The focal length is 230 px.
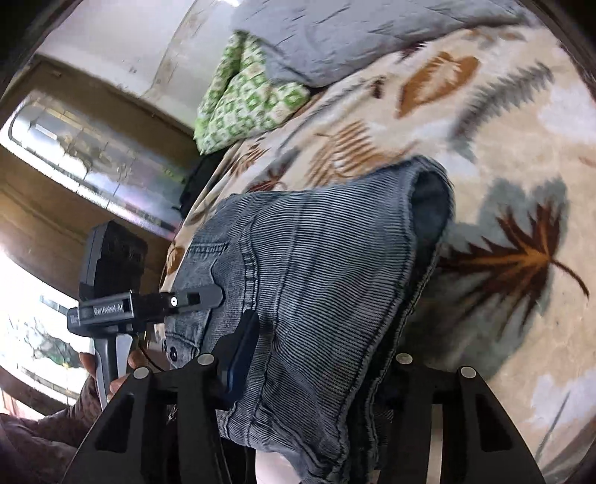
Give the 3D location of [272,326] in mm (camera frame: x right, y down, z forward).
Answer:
(-15, 36, 111)

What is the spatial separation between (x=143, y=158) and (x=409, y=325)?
46.99 inches

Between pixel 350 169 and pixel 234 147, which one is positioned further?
pixel 234 147

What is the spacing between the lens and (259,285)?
0.408ft

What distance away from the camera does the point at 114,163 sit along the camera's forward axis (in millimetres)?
719

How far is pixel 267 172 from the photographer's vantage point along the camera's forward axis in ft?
1.34

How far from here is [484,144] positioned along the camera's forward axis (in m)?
0.14

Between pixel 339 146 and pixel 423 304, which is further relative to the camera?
pixel 339 146

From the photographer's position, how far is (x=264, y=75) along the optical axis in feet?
1.37

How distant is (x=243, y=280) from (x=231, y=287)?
14 mm

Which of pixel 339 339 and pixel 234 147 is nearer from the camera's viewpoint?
pixel 339 339

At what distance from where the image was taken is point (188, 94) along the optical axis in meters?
0.85

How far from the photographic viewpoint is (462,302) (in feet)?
0.38

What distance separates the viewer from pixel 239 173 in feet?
1.71

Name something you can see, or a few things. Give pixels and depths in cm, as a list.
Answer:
- green-and-white checked cloth [246,101]: 45.4 cm

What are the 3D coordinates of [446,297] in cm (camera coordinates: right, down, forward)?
(9.1, 2.7, 12.4)

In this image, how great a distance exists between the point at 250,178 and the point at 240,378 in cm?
44.6

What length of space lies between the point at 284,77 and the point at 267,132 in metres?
0.15
